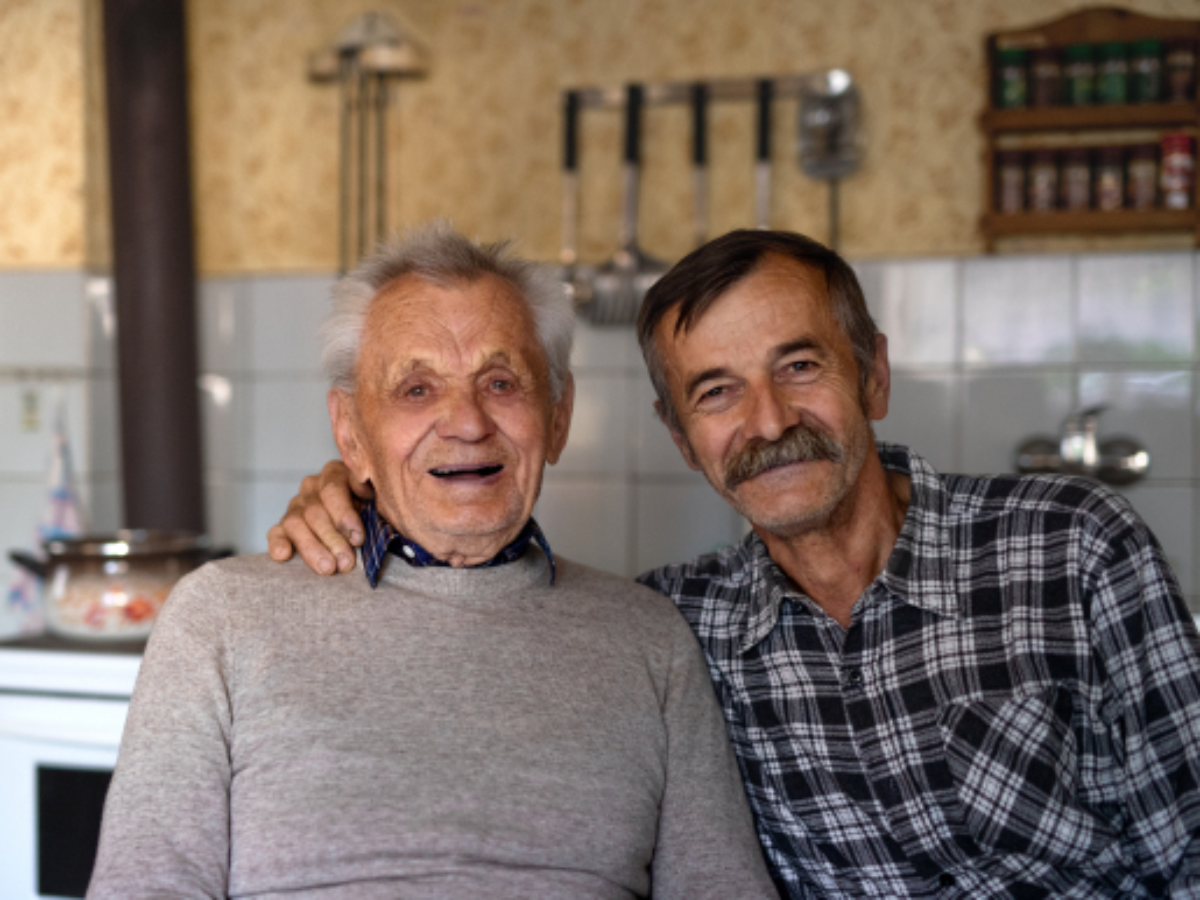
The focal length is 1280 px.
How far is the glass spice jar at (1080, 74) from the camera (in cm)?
241.0
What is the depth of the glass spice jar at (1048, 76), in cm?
242.2
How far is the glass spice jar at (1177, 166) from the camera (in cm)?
236.3
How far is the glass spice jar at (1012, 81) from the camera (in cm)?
243.8
